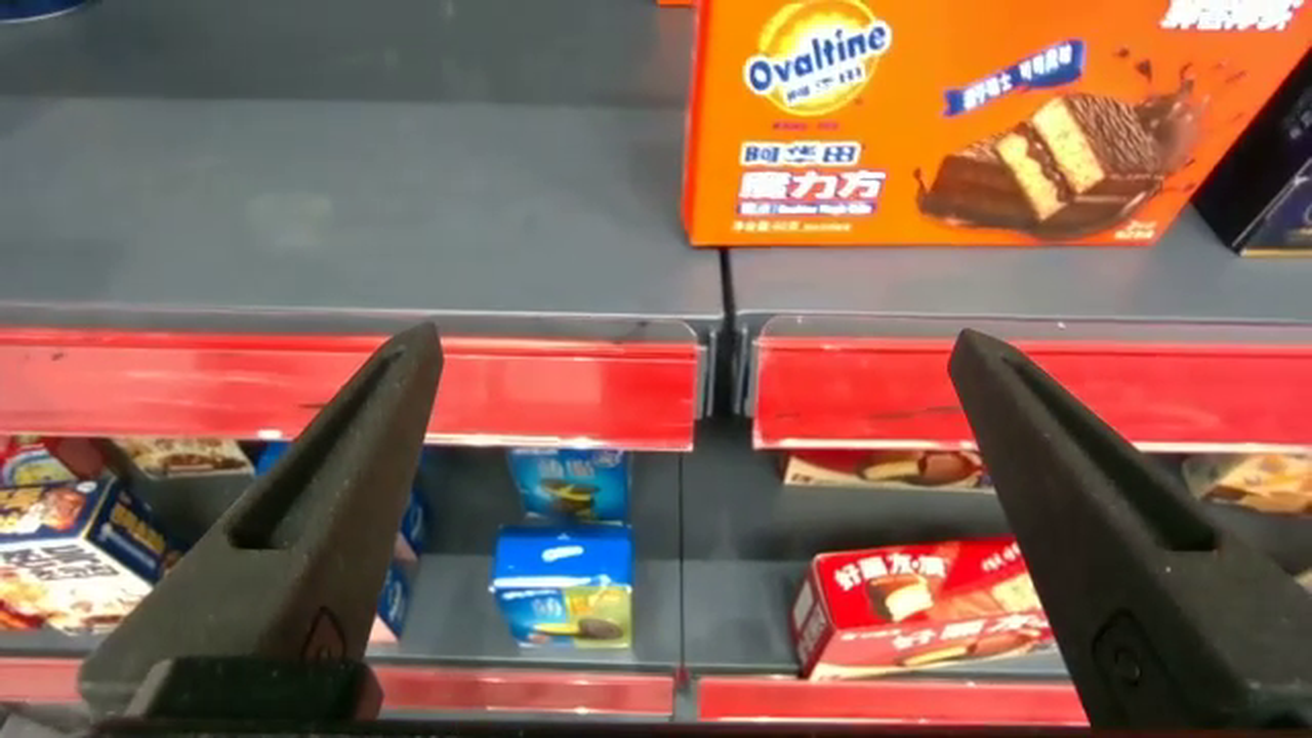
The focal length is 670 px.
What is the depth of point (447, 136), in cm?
31.1
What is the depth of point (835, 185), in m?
0.234
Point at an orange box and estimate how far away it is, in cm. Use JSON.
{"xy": [964, 124], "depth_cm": 21.6}
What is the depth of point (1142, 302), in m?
0.238
